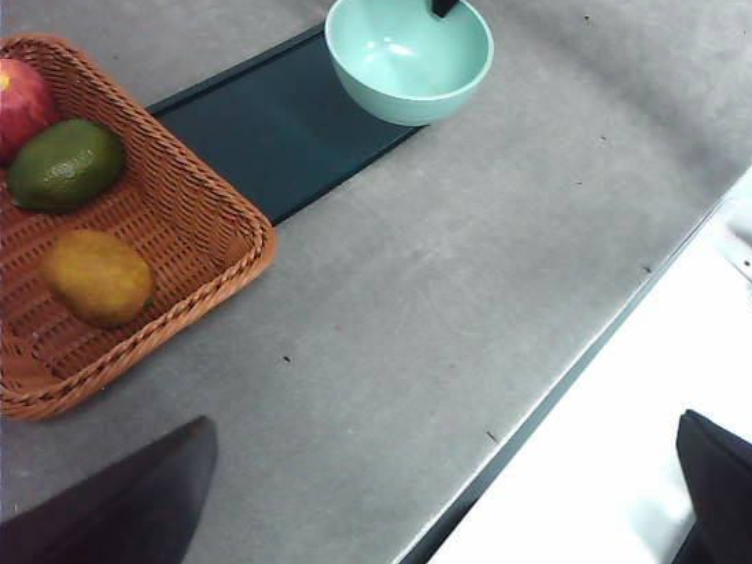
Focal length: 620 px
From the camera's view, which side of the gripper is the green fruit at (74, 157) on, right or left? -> Left
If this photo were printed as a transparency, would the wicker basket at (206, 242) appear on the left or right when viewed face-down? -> Right
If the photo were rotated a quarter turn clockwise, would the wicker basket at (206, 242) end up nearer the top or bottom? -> Top
